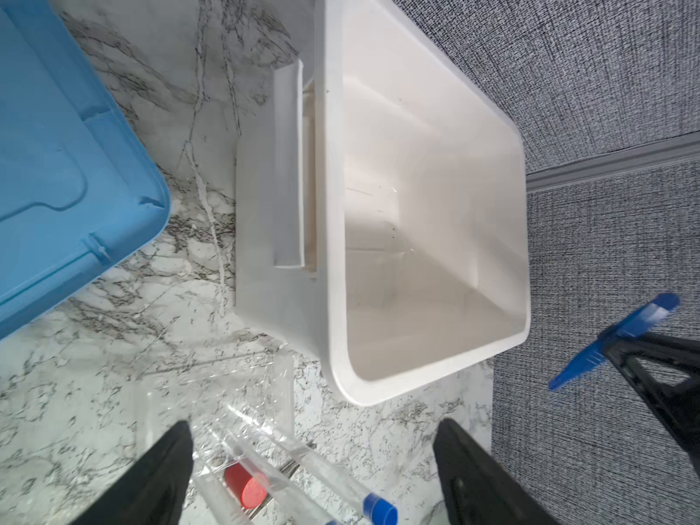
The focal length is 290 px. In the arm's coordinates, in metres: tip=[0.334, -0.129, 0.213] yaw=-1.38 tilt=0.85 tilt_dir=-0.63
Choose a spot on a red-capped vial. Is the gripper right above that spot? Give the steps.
Red-capped vial: pixel (246, 488)
Where the gripper would land: (155, 348)
Offset right in the picture: about 0.069 m
Offset up in the picture: about -0.116 m
Picture right, in the arm's axes = (cos(yaw), sin(yaw)) = (cos(-1.38), sin(-1.38)) = (0.190, -0.982)
Picture up, in the arm's axes = (-sin(yaw), cos(yaw)) = (0.982, 0.190)
Move = offset right * picture right + offset up * picture up = 0.069 * (0.190, -0.982) + (-0.116) * (0.982, 0.190) = (-0.101, -0.090) m
Goal = tip + move = (0.334, -0.129) + (-0.101, -0.090) = (0.233, -0.219) m
Length of the move = sqrt((-0.101)^2 + (-0.090)^2) = 0.135 m
Lined up (within 0.02 m)? 0.135 >= 0.02, so no
